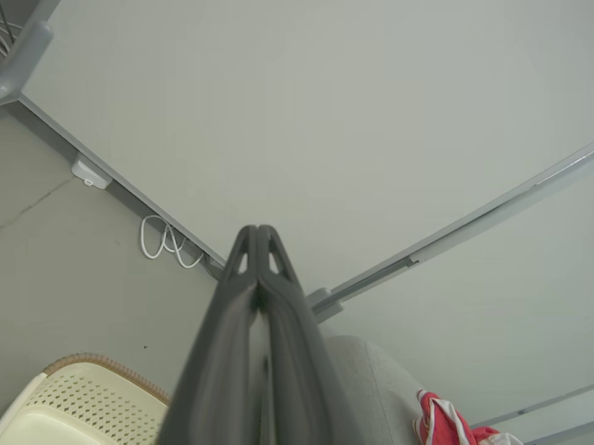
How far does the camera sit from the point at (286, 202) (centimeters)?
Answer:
~79.0 cm
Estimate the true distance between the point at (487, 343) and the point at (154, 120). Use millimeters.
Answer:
~1313 mm
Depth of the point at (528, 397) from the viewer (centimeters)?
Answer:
~137.1 cm
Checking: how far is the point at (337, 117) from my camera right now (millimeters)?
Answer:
~678 mm
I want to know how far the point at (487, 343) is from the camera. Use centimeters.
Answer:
~115.3 cm
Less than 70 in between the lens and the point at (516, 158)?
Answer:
Yes
